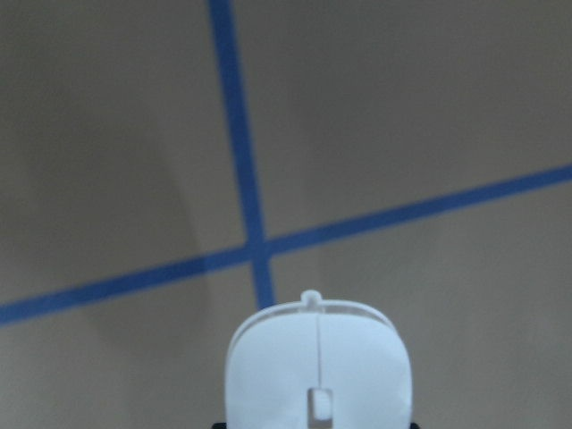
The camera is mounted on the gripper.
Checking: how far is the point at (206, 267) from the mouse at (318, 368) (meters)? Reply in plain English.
The straight-line distance between the point at (206, 267) and the mouse at (318, 368) is 0.100 m.

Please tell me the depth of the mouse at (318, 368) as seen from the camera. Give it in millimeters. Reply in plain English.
The mouse at (318, 368) is at a depth of 122 mm.

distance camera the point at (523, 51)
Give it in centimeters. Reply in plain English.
The z-distance from the camera to the point at (523, 51) is 21.6 cm.

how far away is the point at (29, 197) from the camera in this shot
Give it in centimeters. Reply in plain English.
From the viewpoint of this photo, the point at (29, 197) is 17.8 cm away.

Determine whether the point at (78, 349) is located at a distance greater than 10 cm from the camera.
Yes.

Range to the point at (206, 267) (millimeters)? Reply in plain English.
The estimated depth of the point at (206, 267) from the camera is 207 mm.

